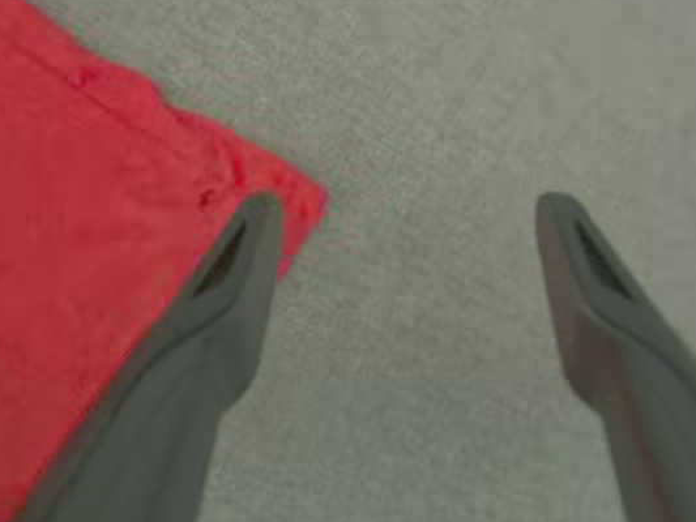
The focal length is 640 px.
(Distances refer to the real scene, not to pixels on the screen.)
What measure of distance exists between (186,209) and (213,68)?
4.9 centimetres

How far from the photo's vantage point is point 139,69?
0.209 meters

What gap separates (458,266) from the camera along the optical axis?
232 mm

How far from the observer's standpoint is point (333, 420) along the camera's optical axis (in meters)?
0.225

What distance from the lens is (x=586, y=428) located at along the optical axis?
244 mm

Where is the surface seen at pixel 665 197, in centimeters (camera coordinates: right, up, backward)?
(13.0, 2.5, -25.1)

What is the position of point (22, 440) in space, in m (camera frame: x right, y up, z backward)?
(-0.096, -0.052, -0.204)

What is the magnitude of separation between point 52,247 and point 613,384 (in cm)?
17.6

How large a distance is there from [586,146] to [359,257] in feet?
0.334

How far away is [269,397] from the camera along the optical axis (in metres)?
0.221

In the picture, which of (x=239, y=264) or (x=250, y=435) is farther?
(x=250, y=435)

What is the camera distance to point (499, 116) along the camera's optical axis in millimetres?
234

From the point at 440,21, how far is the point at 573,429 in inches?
6.36

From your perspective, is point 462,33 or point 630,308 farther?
point 462,33

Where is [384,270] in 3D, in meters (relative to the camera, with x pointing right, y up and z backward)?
(0.013, -0.003, -0.226)

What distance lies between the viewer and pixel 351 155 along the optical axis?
0.223m

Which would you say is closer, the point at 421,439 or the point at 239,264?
the point at 239,264

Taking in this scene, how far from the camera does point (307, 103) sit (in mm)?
220

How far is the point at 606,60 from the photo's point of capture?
0.246m

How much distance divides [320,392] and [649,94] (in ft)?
0.580

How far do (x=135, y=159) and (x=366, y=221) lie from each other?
0.257ft
